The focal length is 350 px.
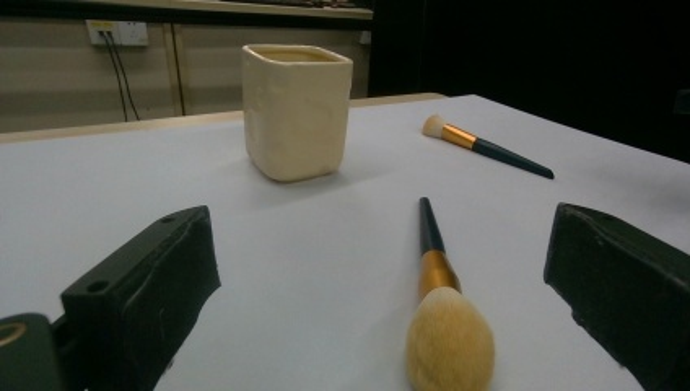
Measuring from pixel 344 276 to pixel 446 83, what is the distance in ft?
4.510

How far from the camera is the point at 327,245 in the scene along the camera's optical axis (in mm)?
259

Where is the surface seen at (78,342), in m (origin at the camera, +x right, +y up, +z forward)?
(-0.044, -0.024, 0.058)

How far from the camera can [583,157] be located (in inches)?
18.51

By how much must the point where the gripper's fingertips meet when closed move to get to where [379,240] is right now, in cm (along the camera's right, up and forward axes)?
(1.7, -2.7, 15.7)

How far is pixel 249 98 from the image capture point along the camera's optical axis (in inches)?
12.26

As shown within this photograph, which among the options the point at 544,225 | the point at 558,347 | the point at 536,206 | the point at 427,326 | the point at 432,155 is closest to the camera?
the point at 427,326

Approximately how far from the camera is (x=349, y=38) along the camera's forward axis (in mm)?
1794

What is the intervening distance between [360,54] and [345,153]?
165.4 cm

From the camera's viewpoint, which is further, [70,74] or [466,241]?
[70,74]

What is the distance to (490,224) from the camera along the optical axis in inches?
12.04

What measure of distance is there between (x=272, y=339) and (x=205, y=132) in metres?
0.301

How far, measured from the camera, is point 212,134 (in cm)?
41.3

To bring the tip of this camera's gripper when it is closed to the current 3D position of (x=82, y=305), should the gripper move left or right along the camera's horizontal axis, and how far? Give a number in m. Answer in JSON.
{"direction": "left", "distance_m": 0.051}

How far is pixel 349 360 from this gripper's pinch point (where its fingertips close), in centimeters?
10.2

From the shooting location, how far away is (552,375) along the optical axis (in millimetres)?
183

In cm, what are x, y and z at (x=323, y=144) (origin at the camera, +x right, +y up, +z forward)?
(-2.1, 4.7, 32.3)

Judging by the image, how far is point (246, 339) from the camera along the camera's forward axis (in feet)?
0.604

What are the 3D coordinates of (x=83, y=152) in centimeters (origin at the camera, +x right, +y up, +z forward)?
(-25.7, 4.3, 34.4)

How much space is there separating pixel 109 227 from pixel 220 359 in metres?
0.145

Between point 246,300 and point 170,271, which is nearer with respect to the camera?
point 170,271

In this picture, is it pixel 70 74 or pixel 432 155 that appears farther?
pixel 70 74

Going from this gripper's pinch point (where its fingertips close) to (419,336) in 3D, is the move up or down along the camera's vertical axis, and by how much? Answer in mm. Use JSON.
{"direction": "down", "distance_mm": 56}

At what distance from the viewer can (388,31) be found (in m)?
1.421

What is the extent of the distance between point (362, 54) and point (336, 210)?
70.06 inches

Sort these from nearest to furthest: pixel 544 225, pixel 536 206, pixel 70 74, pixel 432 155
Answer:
pixel 544 225, pixel 536 206, pixel 432 155, pixel 70 74

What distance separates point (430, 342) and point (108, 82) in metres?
1.464
